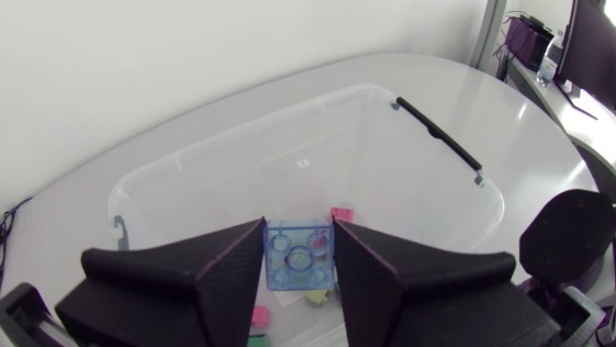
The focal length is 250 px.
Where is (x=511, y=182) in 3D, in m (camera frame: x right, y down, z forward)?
(0.407, 0.026, 0.377)

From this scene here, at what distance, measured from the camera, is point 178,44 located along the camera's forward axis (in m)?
0.395

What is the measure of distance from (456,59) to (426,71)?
64.5 centimetres

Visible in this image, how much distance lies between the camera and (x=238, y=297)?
6.8cm

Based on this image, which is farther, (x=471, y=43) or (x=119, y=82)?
(x=471, y=43)

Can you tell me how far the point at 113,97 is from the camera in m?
0.378

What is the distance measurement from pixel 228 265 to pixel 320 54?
25.29 inches

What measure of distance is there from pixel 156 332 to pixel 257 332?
0.272 meters

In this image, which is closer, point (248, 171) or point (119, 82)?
point (248, 171)

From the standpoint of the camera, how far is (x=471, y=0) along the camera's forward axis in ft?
2.499

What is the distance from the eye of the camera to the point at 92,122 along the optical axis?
377 mm

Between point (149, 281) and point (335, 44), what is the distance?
685 millimetres

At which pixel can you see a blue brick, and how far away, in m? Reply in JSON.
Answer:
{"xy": [299, 254], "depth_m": 0.102}

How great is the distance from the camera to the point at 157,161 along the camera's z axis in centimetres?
18.1

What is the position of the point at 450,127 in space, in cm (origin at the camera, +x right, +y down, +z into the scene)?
(31.1, -9.4, 47.1)

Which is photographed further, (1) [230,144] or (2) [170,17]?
(2) [170,17]

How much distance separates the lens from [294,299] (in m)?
0.276

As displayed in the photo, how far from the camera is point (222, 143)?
0.658 feet
